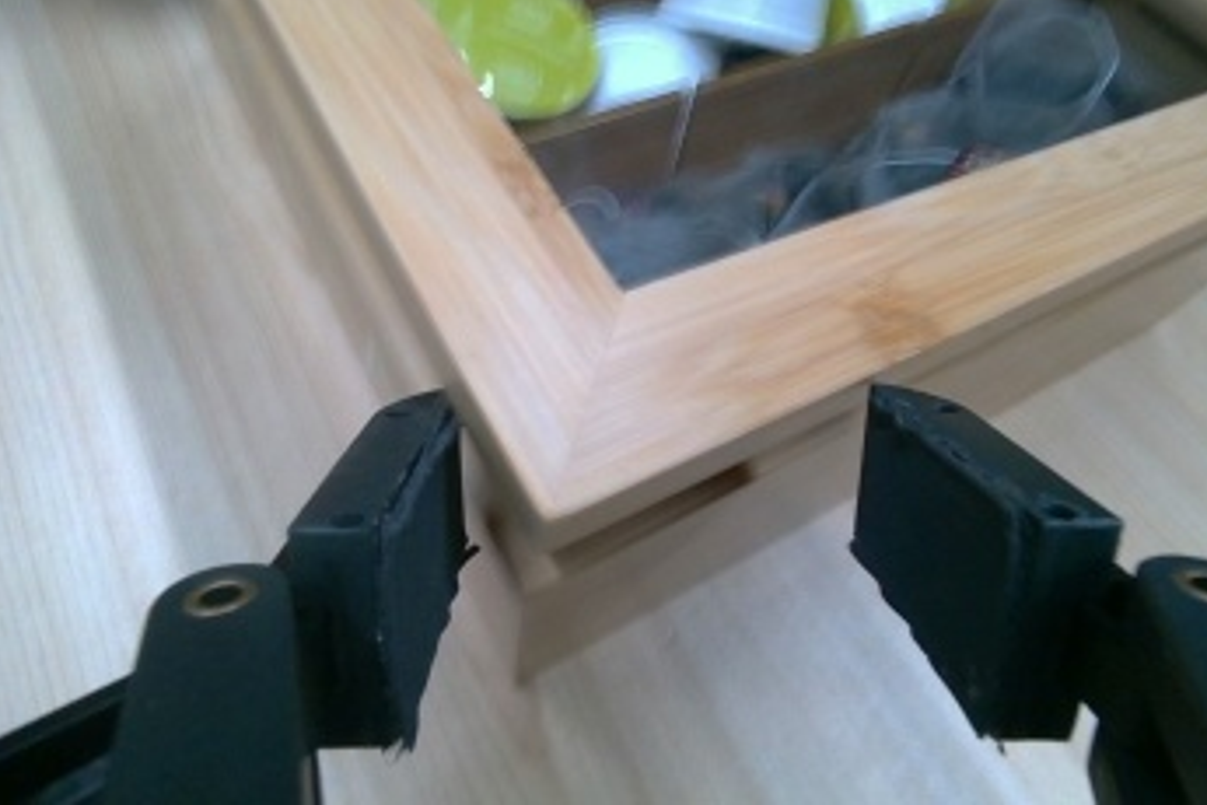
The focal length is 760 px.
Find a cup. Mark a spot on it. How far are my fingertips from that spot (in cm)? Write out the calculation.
Where the fingertips would meet: pixel (657, 429), depth ≈ 11.2 cm
Cup: pixel (750, 5), depth ≈ 19.2 cm
Forward = object depth − fingertip depth = 19.2 − 11.2 = 8.0 cm
Right of the fingertips ≈ 3.0 cm
Down from the fingertips ≈ -10.3 cm
Straight-line distance = √(forward² + right² + down²) = √(8.0² + 3.0² + (-10.3)²) = 13.4 cm
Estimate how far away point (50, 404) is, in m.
0.187
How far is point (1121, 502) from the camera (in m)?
0.209
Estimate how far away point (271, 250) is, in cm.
21.6
